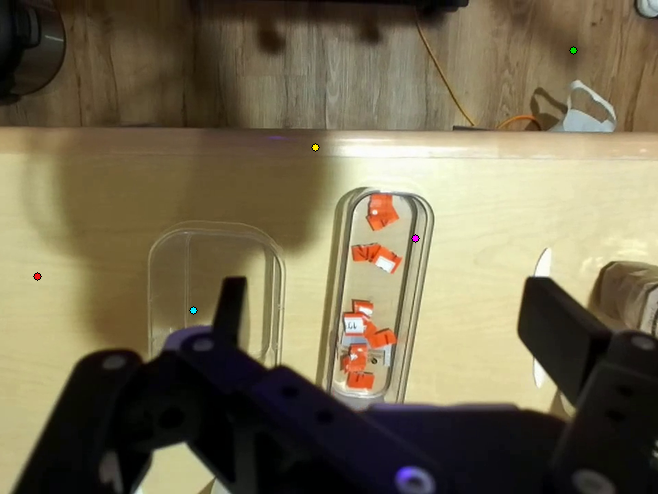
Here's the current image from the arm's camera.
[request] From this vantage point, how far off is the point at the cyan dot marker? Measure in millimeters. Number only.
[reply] 556
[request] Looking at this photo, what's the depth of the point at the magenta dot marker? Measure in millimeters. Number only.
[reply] 544
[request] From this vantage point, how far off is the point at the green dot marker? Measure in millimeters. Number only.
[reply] 1252
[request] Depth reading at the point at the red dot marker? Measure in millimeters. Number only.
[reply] 537
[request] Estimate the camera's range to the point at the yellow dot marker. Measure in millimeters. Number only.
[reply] 515
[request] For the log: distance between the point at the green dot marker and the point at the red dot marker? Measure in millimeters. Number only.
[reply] 1260
